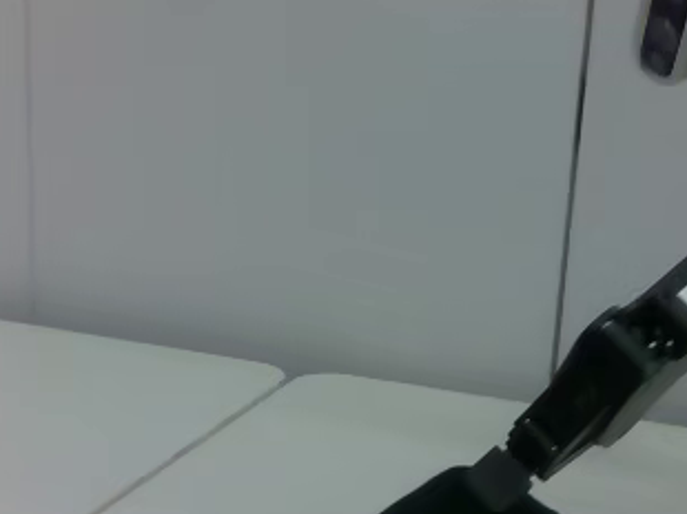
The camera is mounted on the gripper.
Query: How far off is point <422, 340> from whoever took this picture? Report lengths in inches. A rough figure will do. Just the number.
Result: 35
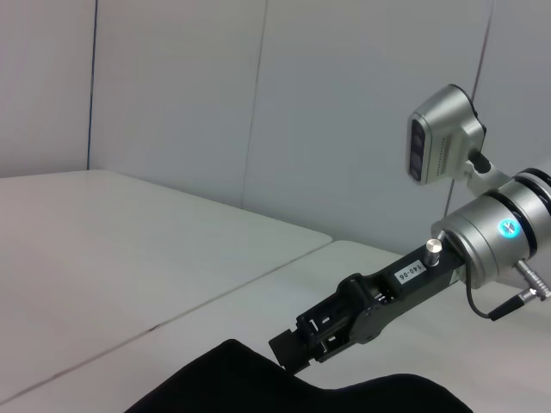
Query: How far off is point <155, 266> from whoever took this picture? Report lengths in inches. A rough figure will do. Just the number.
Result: 26
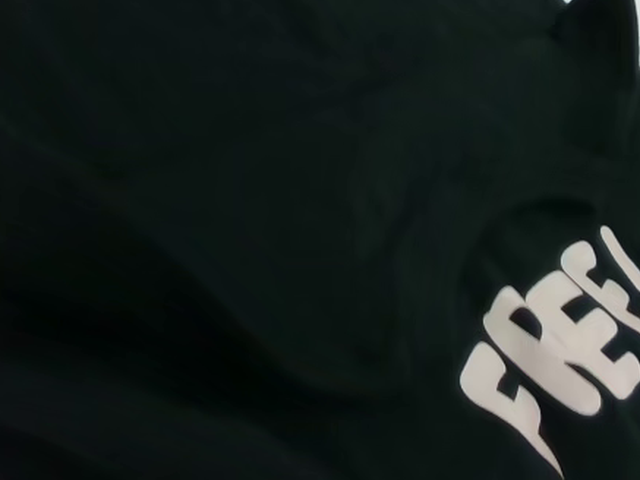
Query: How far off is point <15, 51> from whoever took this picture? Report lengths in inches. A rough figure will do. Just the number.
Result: 11
